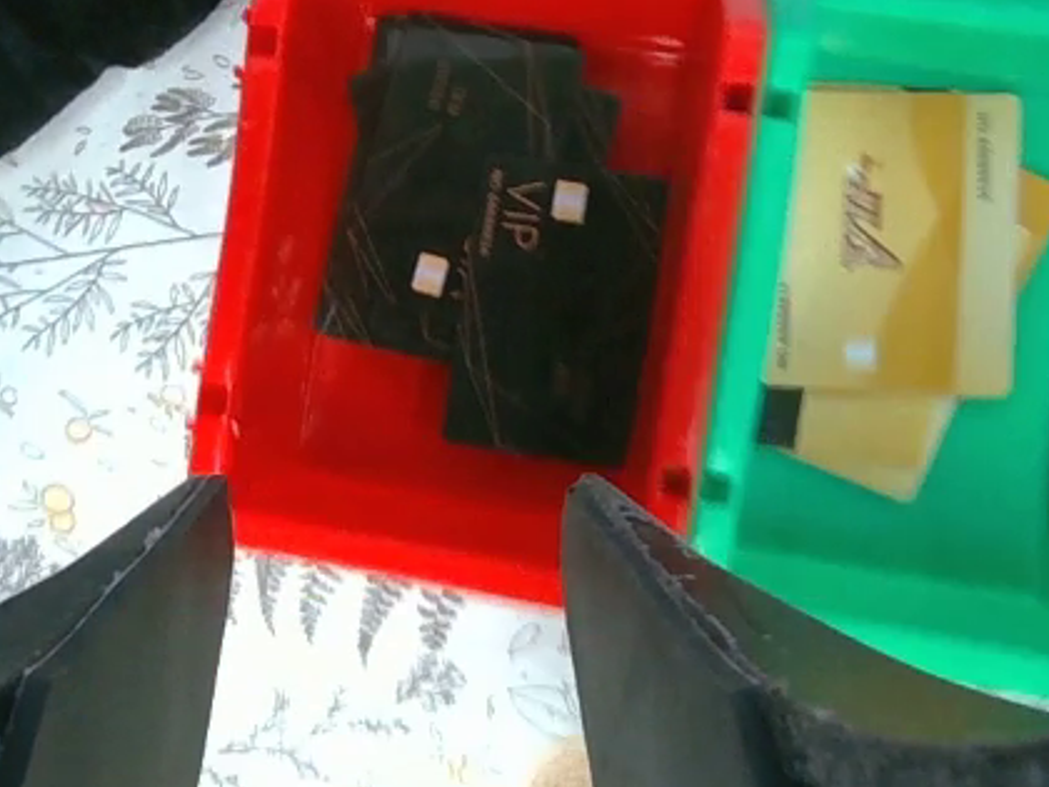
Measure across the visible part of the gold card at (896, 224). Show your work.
Physical span ≈ 8.6 cm
Opposite edges: (887, 390), (905, 91)
Span in the image = √((905 − 887)² + (390 − 91)²) = 300 px
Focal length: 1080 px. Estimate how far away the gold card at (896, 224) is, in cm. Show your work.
Distance = focal length × physical span ÷ span in the image = 1080 × 8.6 ÷ 300 = 31.0 cm
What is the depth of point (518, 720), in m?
0.33
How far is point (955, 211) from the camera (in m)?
0.30
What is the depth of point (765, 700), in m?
0.07
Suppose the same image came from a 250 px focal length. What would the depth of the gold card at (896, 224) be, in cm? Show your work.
Distance = focal length × physical span ÷ span in the image = 250 × 8.6 ÷ 300 = 7.2 cm
